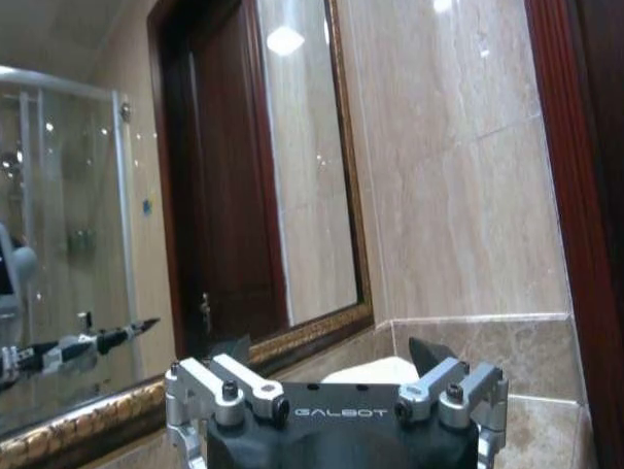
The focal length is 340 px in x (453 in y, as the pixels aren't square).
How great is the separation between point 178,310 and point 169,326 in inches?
4.50

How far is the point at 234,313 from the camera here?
1458 mm

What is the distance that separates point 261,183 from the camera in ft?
4.266

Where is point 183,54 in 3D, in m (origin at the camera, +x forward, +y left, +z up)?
(1.653, 0.634, 0.667)

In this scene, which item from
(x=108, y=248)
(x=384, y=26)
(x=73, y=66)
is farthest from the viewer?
(x=73, y=66)

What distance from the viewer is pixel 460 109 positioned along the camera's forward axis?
0.744 metres

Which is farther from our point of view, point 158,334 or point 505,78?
point 158,334

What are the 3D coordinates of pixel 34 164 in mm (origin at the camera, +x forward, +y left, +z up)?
(1722, 1430, 270)

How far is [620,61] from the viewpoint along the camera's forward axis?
25.17 inches

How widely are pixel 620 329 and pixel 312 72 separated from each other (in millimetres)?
850

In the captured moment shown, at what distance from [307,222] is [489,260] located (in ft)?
1.697

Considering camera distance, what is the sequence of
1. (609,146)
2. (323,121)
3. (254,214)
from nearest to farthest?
(609,146) → (323,121) → (254,214)

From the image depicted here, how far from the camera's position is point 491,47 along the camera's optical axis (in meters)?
0.703

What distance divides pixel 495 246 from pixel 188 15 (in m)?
1.503

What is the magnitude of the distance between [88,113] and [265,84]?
4.341 feet

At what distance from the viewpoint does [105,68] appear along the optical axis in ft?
6.875

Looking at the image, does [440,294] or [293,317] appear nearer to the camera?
[440,294]

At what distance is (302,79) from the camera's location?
1.047m

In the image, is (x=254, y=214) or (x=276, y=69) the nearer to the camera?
(x=276, y=69)

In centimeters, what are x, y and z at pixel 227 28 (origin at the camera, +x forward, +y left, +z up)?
(143.7, 36.6, 66.3)

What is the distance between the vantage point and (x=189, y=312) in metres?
1.553

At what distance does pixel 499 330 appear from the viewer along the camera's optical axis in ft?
2.246

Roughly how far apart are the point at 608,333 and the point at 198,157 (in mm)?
1541
